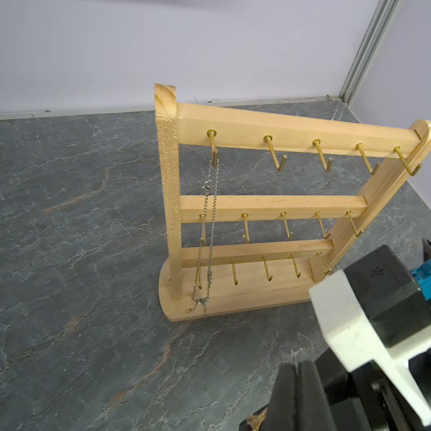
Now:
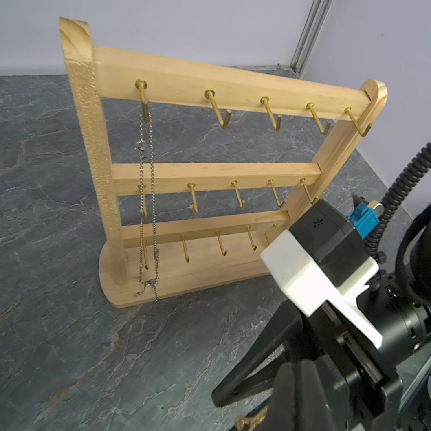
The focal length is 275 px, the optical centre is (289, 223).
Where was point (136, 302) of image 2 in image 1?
[187, 317]
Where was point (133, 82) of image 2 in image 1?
[205, 132]
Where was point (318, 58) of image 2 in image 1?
[367, 87]
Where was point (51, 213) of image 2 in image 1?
[124, 231]
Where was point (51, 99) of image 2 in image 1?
[131, 132]
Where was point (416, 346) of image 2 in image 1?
moved
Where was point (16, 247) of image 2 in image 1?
[95, 259]
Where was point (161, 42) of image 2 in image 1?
[223, 80]
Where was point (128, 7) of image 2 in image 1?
[198, 52]
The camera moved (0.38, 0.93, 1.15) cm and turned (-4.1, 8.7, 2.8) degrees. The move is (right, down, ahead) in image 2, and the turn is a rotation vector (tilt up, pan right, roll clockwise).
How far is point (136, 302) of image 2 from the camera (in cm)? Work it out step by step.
In image 1: (187, 317)
Lens distortion: small, but non-square pixels can throw off triangulation
Estimated depth ~ 33.4 cm
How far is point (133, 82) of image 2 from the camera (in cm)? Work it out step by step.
In image 1: (205, 132)
Lens distortion: small, but non-square pixels can throw off triangulation
Estimated depth ~ 16.0 cm
